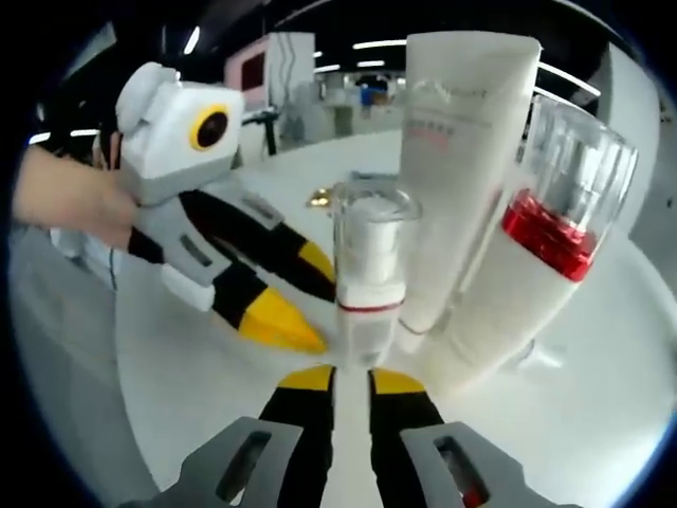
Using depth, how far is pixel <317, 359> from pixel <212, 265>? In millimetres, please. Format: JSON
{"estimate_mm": 97}

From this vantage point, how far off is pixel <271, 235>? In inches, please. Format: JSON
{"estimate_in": 5.2}

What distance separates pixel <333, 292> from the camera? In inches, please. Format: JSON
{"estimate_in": 5.5}

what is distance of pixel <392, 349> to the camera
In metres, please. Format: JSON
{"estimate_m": 0.156}

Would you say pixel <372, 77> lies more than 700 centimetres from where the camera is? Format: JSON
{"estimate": false}

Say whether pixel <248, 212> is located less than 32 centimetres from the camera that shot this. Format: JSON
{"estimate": true}

